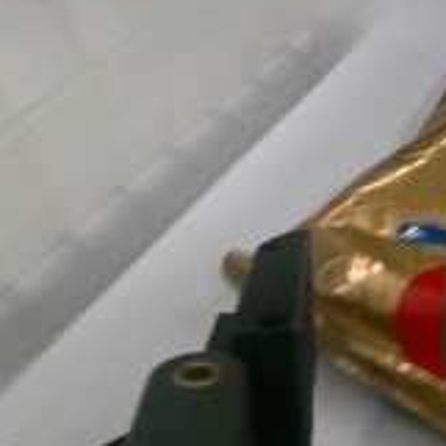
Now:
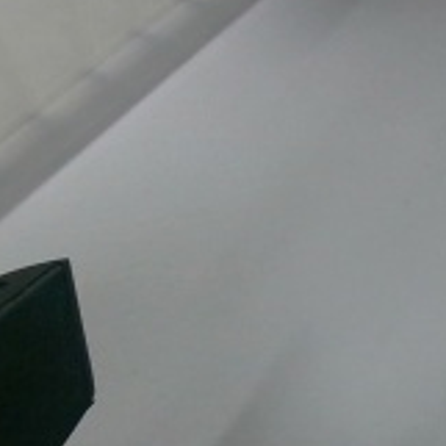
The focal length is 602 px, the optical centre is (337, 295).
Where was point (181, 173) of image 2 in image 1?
[224, 302]
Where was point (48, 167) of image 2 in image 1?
[87, 295]
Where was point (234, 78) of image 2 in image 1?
[267, 198]
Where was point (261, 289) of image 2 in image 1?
[316, 433]
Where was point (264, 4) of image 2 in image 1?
[290, 117]
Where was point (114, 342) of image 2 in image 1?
out of view
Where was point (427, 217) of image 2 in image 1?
out of view
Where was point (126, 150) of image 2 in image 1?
[165, 277]
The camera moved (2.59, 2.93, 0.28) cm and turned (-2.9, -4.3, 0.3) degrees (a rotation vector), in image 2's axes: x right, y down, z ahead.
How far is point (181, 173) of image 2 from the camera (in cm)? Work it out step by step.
In image 1: (224, 302)
Lens distortion: small
Corrected for the turn = (224, 302) rotated by (2.9, 4.3, -0.3) degrees = (270, 272)
Shift in y = 272 - 173 = 99 px
Pixels from centre = 272 - 295 = -23 px
Depth = (focal length × move down - pixels from centre × move ahead) / shift = (602 × 2.93 - (-23) × 0.28) / 99 = (1763.86 - (-6.44)) / 99 = 1770.3 / 99 = 17.9 cm
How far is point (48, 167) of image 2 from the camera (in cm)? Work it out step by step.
In image 1: (87, 295)
Lens distortion: small
Corrected for the turn = (87, 295) rotated by (2.9, 4.3, -0.3) degrees = (138, 266)
Shift in y = 266 - 167 = 99 px
Pixels from centre = 266 - 295 = -29 px
Depth = (focal length × move down - pixels from centre × move ahead) / shift = (602 × 2.93 - (-29) × 0.28) / 99 = (1763.86 - (-8.12)) / 99 = 1771.98 / 99 = 17.9 cm
